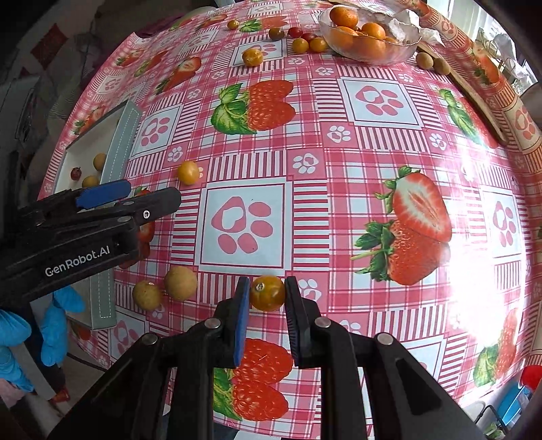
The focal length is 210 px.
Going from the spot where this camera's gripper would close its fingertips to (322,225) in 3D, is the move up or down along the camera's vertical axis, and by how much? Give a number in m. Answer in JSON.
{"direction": "up", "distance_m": 0.040}

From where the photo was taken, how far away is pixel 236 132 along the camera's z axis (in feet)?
0.57

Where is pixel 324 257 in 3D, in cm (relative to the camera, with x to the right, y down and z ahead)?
(3.9, 1.7, 13.4)

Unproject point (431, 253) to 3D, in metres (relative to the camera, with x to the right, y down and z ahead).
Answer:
(0.118, 0.016, 0.114)

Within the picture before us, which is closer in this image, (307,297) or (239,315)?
(239,315)

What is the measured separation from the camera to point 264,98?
176 millimetres

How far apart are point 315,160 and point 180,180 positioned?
0.372ft

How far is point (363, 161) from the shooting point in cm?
14.1

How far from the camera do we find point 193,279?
13.9 cm

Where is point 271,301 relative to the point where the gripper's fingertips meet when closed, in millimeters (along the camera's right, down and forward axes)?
(2, 1, -22)

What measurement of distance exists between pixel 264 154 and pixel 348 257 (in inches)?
4.01

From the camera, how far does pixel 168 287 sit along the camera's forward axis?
134 mm

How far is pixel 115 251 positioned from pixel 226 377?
123 millimetres

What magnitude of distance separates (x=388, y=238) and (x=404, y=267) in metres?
0.02

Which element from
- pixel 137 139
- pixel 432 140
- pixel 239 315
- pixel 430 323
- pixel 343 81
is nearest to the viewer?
pixel 239 315

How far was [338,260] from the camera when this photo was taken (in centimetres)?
13.1

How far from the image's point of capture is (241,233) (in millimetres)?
152

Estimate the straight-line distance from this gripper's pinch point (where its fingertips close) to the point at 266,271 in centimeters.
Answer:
1.5

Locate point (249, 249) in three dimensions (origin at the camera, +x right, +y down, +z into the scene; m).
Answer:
(-0.011, 0.013, 0.148)

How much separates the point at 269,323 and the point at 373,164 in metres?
0.14

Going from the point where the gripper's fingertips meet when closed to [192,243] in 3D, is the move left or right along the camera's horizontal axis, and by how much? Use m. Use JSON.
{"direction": "left", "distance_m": 0.060}

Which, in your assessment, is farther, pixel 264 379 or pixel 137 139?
pixel 137 139

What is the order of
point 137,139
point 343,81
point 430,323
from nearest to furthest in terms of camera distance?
point 430,323 → point 343,81 → point 137,139

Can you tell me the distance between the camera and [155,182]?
0.19 m

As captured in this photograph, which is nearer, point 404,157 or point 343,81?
point 404,157

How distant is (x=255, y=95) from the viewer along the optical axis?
0.18m

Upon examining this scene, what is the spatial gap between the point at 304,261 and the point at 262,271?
0.098 feet
